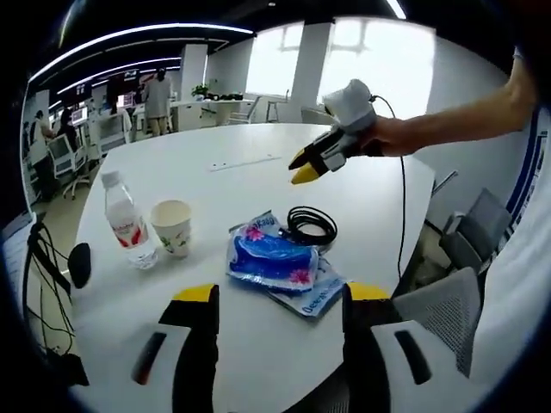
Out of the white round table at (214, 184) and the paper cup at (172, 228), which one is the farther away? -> the white round table
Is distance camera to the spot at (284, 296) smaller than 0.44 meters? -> yes
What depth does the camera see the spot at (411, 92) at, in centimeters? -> about 160.3 centimeters
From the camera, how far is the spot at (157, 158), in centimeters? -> about 57.4 centimeters
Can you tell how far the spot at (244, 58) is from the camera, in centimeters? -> about 373.6 centimeters
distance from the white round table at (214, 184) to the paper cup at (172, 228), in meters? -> about 0.267 meters
